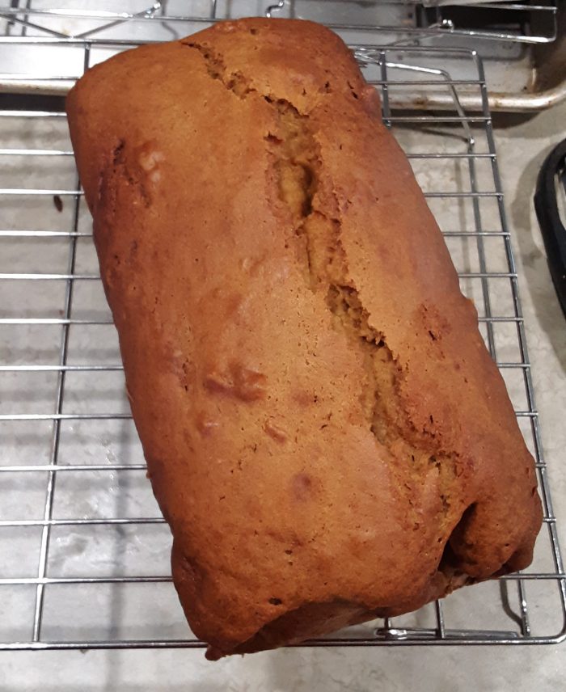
Input: Say the depth of the loaf of bread at column 295, row 339. No need to be exact.
Output: ~34 centimetres
Input: Looking at this photo, what's the depth of the point at column 365, row 451? No need to be exact.
Output: ~33 centimetres
Input: What distance is the point at column 313, row 103 from the camera at? No need to be exact.
Output: ~37 centimetres
